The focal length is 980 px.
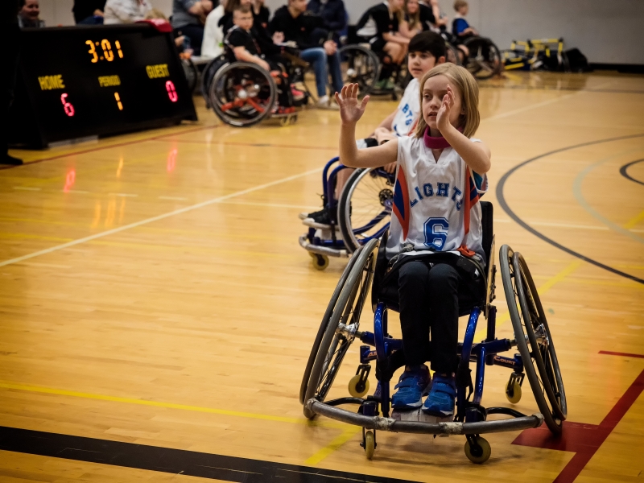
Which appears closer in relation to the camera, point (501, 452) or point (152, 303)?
point (501, 452)

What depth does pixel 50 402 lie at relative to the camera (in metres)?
3.04

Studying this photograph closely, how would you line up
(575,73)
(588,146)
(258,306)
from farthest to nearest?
(575,73)
(588,146)
(258,306)

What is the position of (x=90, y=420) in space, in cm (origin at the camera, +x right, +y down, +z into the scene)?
(-69, 53, 290)

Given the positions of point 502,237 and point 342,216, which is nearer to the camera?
point 342,216

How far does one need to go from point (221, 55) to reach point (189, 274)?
5758 millimetres

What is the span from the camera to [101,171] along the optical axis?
7.41 meters

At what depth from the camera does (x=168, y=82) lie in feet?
32.1

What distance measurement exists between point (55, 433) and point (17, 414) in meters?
0.20

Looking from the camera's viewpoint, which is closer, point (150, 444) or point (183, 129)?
point (150, 444)

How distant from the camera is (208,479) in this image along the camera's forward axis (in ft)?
8.23

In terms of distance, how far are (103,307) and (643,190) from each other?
4.26 m

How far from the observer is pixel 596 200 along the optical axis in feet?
21.4

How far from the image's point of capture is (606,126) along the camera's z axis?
10.2 metres

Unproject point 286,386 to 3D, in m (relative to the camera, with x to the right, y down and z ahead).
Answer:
(-0.11, 0.48, 3.21)

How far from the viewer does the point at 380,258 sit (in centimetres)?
282

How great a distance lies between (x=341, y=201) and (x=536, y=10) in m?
14.4

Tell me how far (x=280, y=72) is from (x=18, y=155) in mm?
2979

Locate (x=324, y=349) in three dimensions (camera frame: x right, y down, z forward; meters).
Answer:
(0.01, 0.29, 2.64)

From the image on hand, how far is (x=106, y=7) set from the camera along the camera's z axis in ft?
34.9

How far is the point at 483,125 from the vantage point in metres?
10.2

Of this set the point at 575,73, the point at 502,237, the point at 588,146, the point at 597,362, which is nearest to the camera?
the point at 597,362

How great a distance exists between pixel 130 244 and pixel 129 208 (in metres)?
0.96
